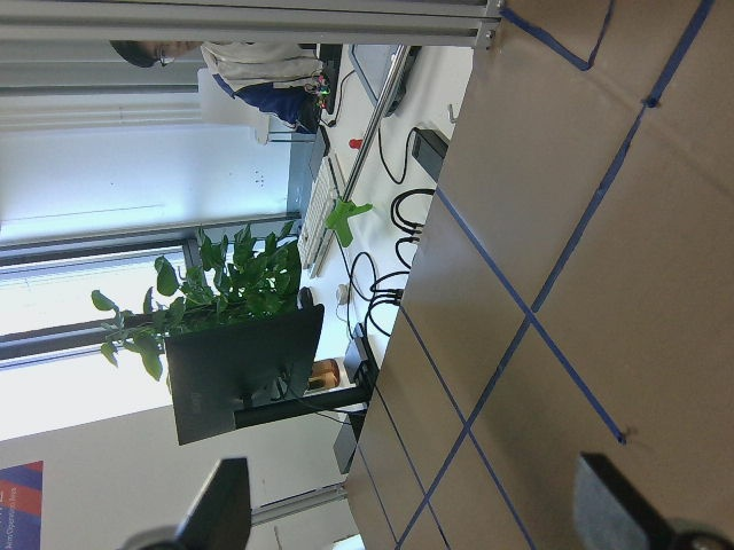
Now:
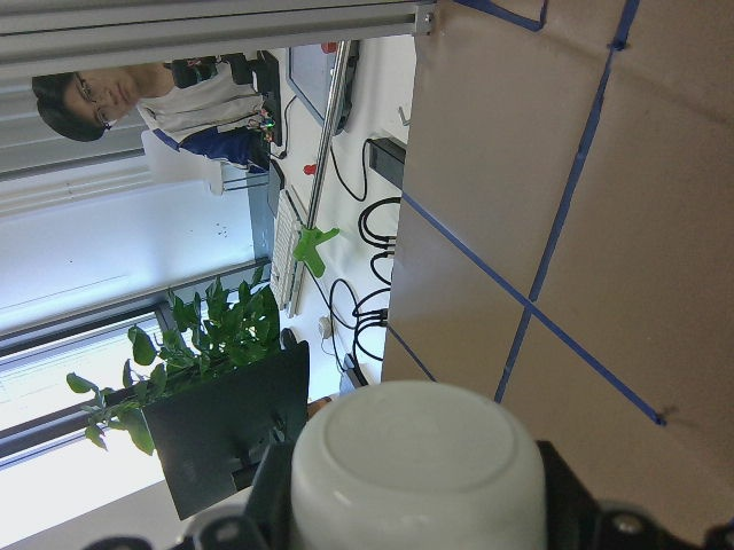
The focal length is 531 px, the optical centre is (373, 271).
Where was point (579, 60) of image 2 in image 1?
[615, 106]
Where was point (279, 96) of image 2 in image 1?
[338, 67]
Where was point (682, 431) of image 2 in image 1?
[640, 452]
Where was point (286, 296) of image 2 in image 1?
[311, 257]
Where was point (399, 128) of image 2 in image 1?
[446, 124]
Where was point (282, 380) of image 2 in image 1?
[294, 336]
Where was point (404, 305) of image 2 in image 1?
[419, 291]
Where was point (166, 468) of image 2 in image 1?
[175, 395]
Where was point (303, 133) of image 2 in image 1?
[355, 107]
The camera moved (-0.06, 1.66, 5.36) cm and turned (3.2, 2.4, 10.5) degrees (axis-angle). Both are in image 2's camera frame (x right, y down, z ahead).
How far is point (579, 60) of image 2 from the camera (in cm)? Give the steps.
Match in image 1: (615, 106)
Lens distortion: small
Corrected for the turn = (615, 106) rotated by (-3.2, -2.4, -10.5) degrees = (555, 103)
Shift in y = 103 - 60 = 43 px
Pixels from centre = 103 - 271 = -168 px
Depth = (focal length * move down - pixels from centre * move ahead) / shift = (531 * 1.66 - (-168) * 5.36) / 43 = (881.46 - (-900.48)) / 43 = 1781.94 / 43 = 41.4 cm
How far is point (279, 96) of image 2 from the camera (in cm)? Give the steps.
Match in image 1: (338, 67)
Lens distortion: small
Corrected for the turn = (338, 67) rotated by (-3.2, -2.4, -10.5) degrees = (283, 111)
Shift in y = 111 - 96 = 15 px
Pixels from centre = 111 - 271 = -160 px
Depth = (focal length * move down - pixels from centre * move ahead) / shift = (531 * 1.66 - (-160) * 5.36) / 15 = (881.46 - (-857.6)) / 15 = 1739.06 / 15 = 115.9 cm
